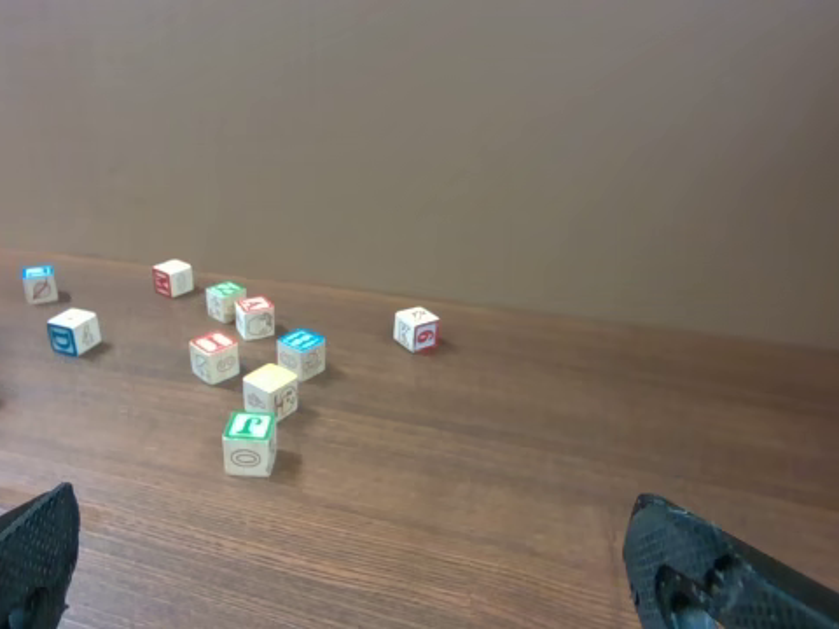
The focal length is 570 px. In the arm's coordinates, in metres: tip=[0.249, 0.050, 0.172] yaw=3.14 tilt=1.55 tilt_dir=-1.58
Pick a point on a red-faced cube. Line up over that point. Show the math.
Red-faced cube: at (415, 322)
Where the gripper would land: below the image
Offset right in the image ≈ 0.061 m
Offset up in the image ≈ 0.392 m
Image right, in the arm's axes = (cos(yaw), sin(yaw)) = (cos(3.14), sin(3.14)) = (-1.000, 0.002)
Image up, in the arm's axes = (-sin(yaw), cos(yaw)) = (-0.002, -1.000)
Move = offset right × image right + offset up × image up = 0.061 × (-1.000, 0.002) + 0.392 × (-0.002, -1.000) = (-0.062, -0.392) m
Goal = tip + move = (0.249, 0.050) + (-0.062, -0.392) = (0.187, -0.342) m
Distance to move = √((-0.062)² + (-0.392)²) = 0.397 m
Lined up before the move (within 0.02 m)? 0.397 ≥ 0.02, so no
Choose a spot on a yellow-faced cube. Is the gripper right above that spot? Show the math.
Yellow-faced cube: at (271, 383)
Where the gripper would land: below the image
Offset right in the image ≈ -0.053 m
Offset up in the image ≈ 0.281 m
Image right, in the arm's axes = (cos(yaw), sin(yaw)) = (cos(3.14), sin(3.14)) = (-1.000, 0.002)
Image up, in the arm's axes = (-sin(yaw), cos(yaw)) = (-0.002, -1.000)
Move = offset right × image right + offset up × image up = -0.053 × (-1.000, 0.002) + 0.281 × (-0.002, -1.000) = (0.052, -0.281) m
Goal = tip + move = (0.249, 0.050) + (0.052, -0.281) = (0.301, -0.231) m
Distance to move = √(0.052² + (-0.281)²) = 0.286 m
Lined up (within 0.02 m)? 0.286 ≥ 0.02, so no
